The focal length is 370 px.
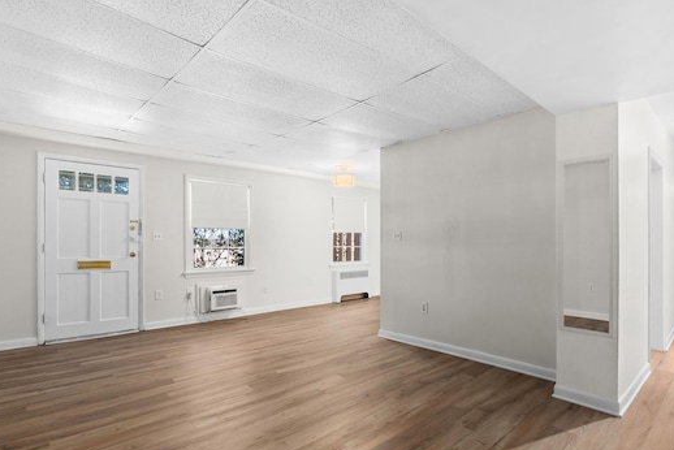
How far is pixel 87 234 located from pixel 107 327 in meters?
1.27

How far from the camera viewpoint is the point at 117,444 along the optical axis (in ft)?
8.03

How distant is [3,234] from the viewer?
4767 millimetres

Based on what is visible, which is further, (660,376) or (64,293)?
(64,293)

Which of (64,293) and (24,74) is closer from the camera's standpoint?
(24,74)

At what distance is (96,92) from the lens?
138 inches

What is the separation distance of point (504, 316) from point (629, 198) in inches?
61.4

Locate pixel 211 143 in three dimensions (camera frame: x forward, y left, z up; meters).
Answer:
(5.25, 1.66, 1.08)

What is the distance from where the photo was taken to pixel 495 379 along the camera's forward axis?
330 cm

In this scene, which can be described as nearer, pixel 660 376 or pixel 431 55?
pixel 431 55

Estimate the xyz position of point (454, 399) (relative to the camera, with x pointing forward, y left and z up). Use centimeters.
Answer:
(290, -96, -143)

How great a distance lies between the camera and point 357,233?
8.44m

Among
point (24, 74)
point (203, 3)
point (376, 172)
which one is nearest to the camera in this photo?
point (203, 3)

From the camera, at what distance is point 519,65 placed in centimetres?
219

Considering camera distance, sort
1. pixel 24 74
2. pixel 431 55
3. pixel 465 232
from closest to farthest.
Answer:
pixel 431 55 → pixel 24 74 → pixel 465 232

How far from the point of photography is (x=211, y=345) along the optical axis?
4.77 m

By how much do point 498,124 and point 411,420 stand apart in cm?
296

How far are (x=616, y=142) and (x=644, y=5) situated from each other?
1.35m

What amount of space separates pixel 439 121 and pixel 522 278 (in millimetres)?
1840

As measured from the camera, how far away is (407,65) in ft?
8.91

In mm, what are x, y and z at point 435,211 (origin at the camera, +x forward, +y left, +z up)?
(4398, -1187, 158)

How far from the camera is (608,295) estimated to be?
8.74 feet

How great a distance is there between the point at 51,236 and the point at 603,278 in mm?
6086
